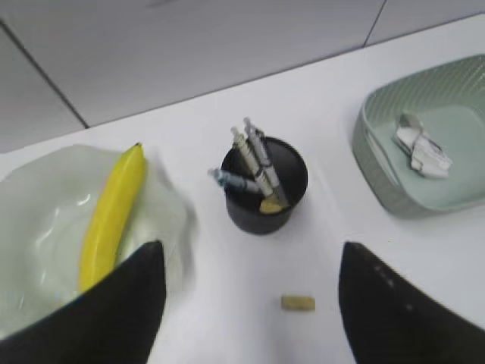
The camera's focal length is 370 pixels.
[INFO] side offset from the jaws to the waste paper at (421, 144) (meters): 0.21 to the right
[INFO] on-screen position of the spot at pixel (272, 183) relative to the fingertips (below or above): above
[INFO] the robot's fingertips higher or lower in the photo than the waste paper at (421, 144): lower
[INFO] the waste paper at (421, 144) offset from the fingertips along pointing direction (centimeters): 33
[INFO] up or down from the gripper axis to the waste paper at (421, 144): down
